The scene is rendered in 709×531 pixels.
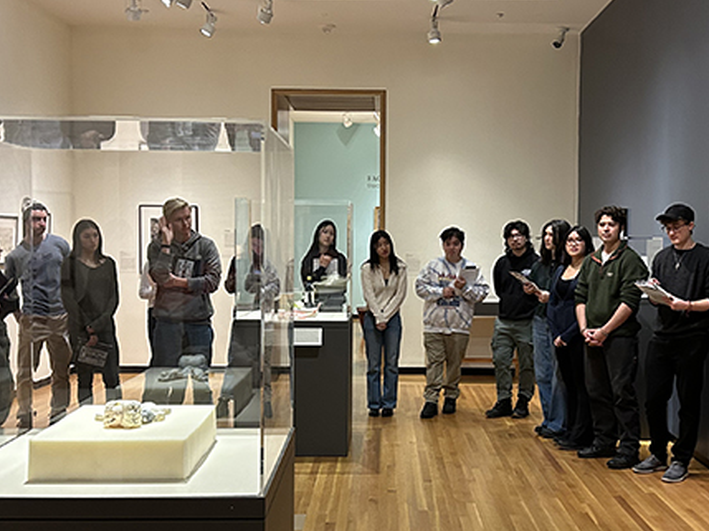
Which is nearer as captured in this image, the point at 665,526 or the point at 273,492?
the point at 273,492

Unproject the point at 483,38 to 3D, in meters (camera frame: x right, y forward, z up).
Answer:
(1.34, 10.18, 2.34)

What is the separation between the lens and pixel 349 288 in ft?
23.9

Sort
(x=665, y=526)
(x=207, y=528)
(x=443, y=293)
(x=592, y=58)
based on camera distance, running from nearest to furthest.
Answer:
(x=207, y=528), (x=665, y=526), (x=443, y=293), (x=592, y=58)

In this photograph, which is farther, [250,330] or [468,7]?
[468,7]

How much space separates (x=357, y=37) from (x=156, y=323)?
8.44 m

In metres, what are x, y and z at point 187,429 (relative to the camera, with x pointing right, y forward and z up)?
(-0.35, 2.10, -0.34)

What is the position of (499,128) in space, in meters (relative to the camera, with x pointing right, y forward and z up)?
(1.51, 10.19, 1.42)

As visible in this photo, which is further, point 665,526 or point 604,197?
point 604,197

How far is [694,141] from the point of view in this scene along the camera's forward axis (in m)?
6.06

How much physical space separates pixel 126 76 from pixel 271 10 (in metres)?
2.17

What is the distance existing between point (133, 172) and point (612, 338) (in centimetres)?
466

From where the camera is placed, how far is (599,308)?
20.5ft

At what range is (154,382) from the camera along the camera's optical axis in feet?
7.00

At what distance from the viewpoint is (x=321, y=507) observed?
5.18 meters

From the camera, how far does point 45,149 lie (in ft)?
6.92

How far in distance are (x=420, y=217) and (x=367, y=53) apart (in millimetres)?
1768

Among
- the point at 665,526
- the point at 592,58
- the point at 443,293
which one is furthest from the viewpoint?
the point at 592,58

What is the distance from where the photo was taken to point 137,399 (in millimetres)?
2150

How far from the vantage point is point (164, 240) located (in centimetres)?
209

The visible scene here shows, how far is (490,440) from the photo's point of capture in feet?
22.8

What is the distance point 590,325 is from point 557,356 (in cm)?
55

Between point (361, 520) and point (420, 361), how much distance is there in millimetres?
5554
